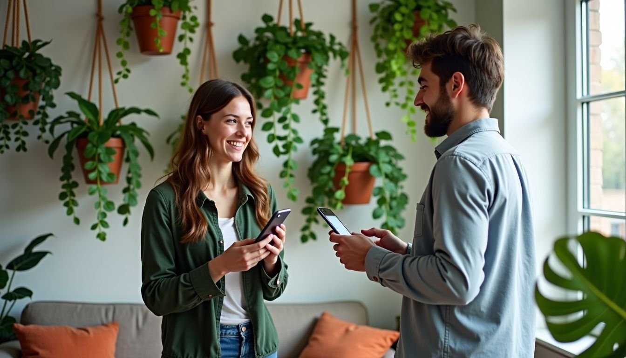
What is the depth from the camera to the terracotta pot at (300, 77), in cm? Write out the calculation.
Edge pixels: (303, 53), (303, 99)
Physical span across the line of sight ≈ 22.7 cm
Span in pixels = 99 - 53 = 46 px
Focal length ≈ 550 px
Distance = focal length × physical span / span in pixels = 550 × 22.7 / 46 = 271.4 cm
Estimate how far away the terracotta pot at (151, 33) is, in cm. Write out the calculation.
Edge pixels: (150, 5), (150, 55)
Physical span across the line of sight ≈ 24.0 cm
Span in pixels = 55 - 5 = 50 px
Distance = focal length × physical span / span in pixels = 550 × 24.0 / 50 = 264.0 cm
